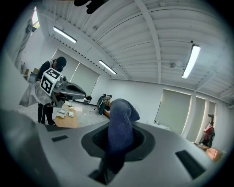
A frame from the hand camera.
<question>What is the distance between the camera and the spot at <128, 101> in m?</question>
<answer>3.17</answer>
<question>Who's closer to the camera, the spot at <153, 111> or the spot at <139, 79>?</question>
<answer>spot at <153, 111></answer>
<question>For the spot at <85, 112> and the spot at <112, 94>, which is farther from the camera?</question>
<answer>spot at <112, 94></answer>
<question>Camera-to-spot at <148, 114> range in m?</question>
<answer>2.32</answer>
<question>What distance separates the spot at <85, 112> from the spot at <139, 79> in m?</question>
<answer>3.29</answer>
